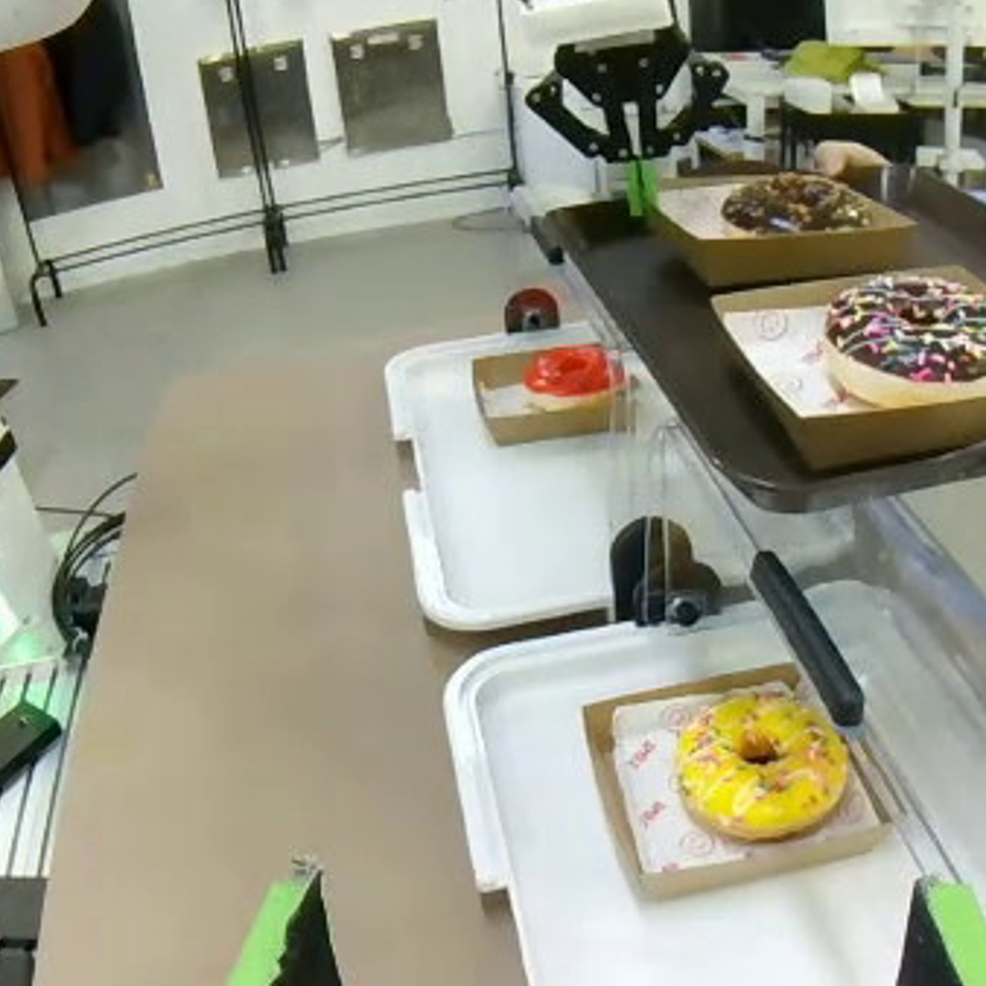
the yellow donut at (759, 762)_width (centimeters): 9.1
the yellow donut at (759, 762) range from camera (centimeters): 56.5
